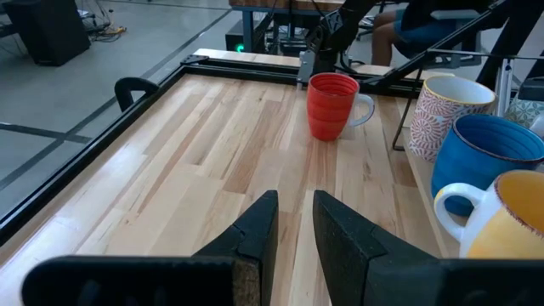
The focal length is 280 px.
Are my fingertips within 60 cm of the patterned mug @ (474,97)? yep
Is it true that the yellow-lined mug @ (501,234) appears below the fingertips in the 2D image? yep
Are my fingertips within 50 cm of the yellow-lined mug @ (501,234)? yep
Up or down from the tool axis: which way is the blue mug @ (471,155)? down
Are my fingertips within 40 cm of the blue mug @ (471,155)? yep
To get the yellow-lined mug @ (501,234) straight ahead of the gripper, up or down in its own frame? down
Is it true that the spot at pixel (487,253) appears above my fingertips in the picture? nope
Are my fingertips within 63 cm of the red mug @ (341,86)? yep
